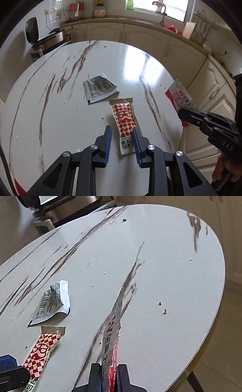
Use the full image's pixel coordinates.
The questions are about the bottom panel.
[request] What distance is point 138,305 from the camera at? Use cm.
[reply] 19.2 centimetres
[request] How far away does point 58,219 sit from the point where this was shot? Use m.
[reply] 0.971 metres
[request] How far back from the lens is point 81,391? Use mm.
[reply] 88 millimetres
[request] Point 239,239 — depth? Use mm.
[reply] 808 millimetres
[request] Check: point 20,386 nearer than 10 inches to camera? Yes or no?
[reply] yes
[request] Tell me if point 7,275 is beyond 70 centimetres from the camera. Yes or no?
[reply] no
